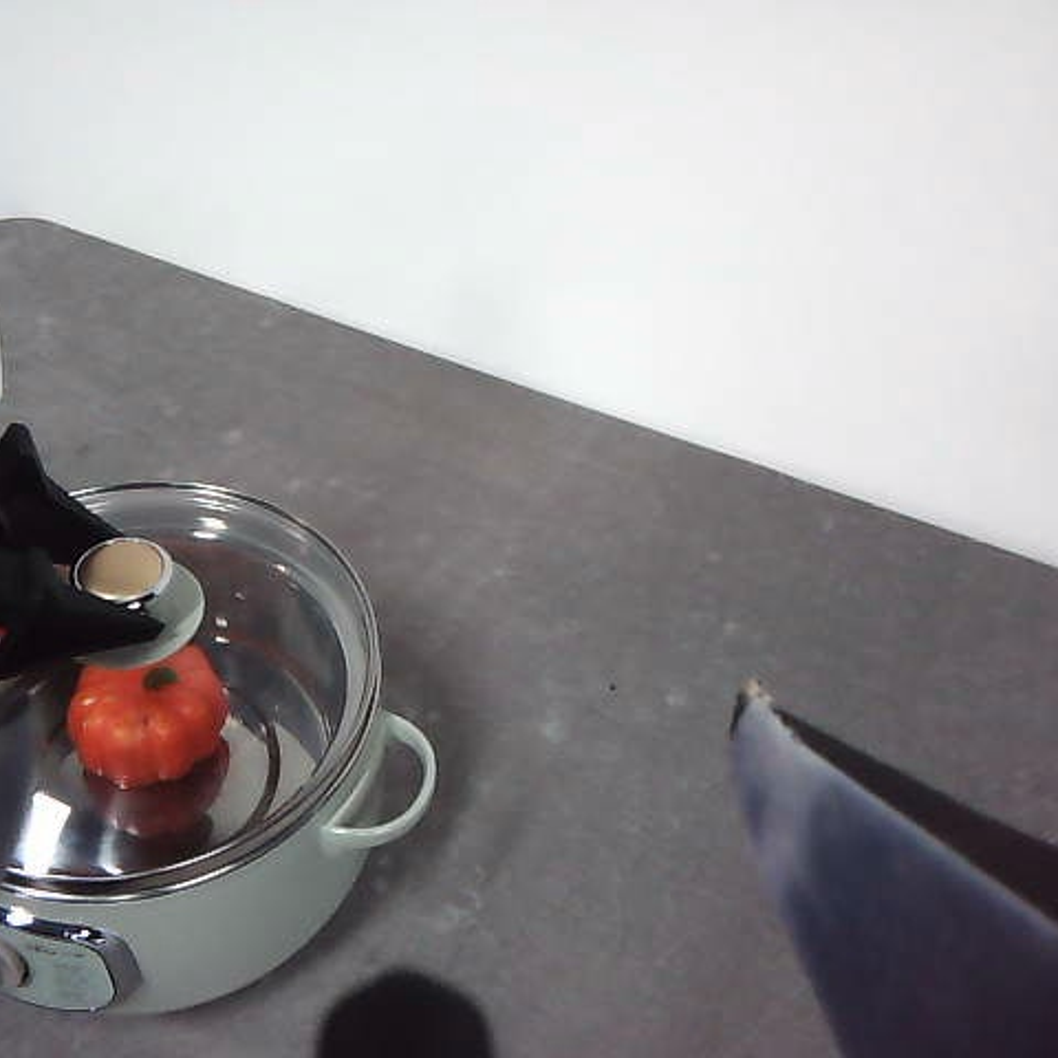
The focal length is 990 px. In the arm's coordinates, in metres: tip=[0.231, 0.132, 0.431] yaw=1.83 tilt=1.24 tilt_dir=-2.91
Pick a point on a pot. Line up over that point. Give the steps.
Pot: at (157, 898)
Going straight down, the gripper lands: below the picture
Gap right in the picture ~ -0.064 m
Gap up in the picture ~ 0.125 m
Picture right, in the arm's axes = (cos(yaw), sin(yaw)) = (cos(1.83), sin(1.83)) = (-0.256, 0.967)
Picture up, in the arm's axes = (-sin(yaw), cos(yaw)) = (-0.967, -0.256)
Move = gap right * picture right + gap up * picture up = -0.064 * (-0.256, 0.967) + 0.125 * (-0.967, -0.256) = (-0.104, -0.094) m
New position = tip + move = (0.231, 0.132) + (-0.104, -0.094) = (0.127, 0.038) m
Length of the move = sqrt((-0.104)**2 + (-0.094)**2) = 0.140 m
Lined up before the move (within 0.02 m)? 0.140 >= 0.02, so no
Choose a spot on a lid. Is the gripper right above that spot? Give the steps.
Lid: at (285, 633)
Going straight down, the gripper lands: below the picture
Gap right in the picture ~ -0.026 m
Gap up in the picture ~ 0.303 m
Picture right, in the arm's axes = (cos(yaw), sin(yaw)) = (cos(1.83), sin(1.83)) = (-0.256, 0.967)
Picture up, in the arm's axes = (-sin(yaw), cos(yaw)) = (-0.967, -0.256)
Move = gap right * picture right + gap up * picture up = -0.026 * (-0.256, 0.967) + 0.303 * (-0.967, -0.256) = (-0.286, -0.103) m
New position = tip + move = (0.231, 0.132) + (-0.286, -0.103) = (-0.055, 0.029) m
Length of the move = sqrt((-0.286)**2 + (-0.103)**2) = 0.304 m
Lined up (within 0.02 m)? 0.304 >= 0.02, so no
